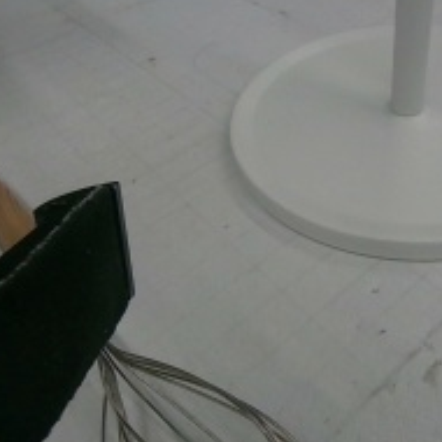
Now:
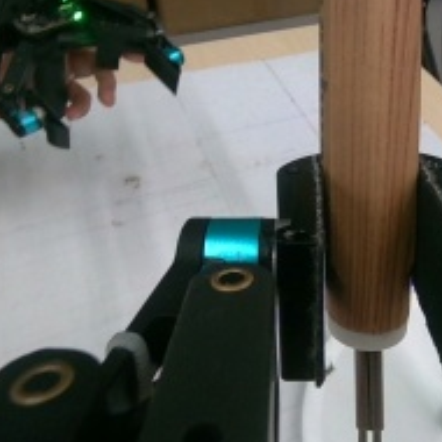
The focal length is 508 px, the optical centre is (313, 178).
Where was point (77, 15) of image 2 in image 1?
out of view
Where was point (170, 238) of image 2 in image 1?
[40, 78]
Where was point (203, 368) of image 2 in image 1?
on the gripper
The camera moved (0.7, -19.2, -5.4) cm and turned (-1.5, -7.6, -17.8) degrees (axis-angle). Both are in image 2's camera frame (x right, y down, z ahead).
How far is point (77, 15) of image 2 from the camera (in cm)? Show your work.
In image 1: out of view, so can't triangulate
Estimated depth ≈ 36.8 cm
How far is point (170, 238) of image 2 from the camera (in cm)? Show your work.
In image 1: (40, 78)
Lens distortion: small
Corrected for the turn = (40, 78) rotated by (1.5, 7.6, 17.8) degrees = (161, 5)
Shift in y = 5 − 238 = -233 px
Pixels from centre = 5 − 178 = -173 px
Depth = (focal length × move down − pixels from centre × move ahead) / shift = (508 × (-19.2) − (-173) × (-5.4)) / (-233) = (-9753.6 − 934.2) / (-233) = -10687.8 / (-233) = 45.9 cm
